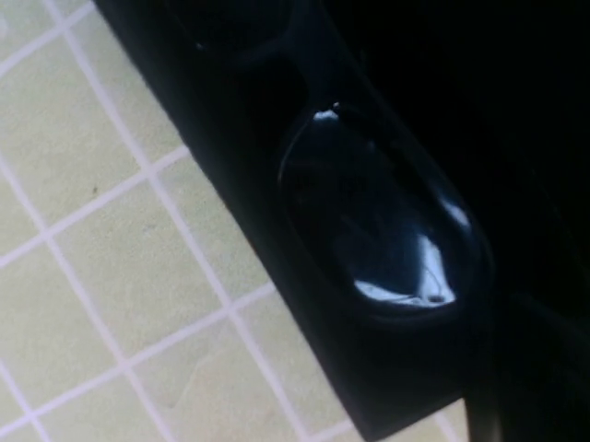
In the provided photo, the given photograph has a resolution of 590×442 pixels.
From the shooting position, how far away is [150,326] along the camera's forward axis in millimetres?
180

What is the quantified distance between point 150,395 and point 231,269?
0.167 ft

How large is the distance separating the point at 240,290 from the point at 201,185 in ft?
0.114

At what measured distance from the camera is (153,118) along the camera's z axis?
0.169m

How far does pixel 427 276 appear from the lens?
13.1cm

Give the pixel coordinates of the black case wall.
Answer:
[231,166]

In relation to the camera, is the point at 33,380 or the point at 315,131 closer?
the point at 315,131

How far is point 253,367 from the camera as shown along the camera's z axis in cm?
17.8

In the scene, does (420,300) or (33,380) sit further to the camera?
(33,380)

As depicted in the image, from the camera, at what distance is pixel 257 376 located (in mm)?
179

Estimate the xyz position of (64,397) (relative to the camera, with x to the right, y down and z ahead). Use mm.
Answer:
(-76, 55, 187)

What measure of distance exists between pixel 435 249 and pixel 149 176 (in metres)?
0.090

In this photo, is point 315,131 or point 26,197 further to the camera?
point 26,197

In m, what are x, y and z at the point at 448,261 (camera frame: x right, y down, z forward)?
(0.036, 0.007, 0.131)

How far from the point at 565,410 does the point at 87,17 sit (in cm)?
16.0

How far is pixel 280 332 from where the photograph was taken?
0.175 metres

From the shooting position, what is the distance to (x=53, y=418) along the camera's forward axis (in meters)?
0.189

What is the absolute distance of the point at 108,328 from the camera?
18.1 cm
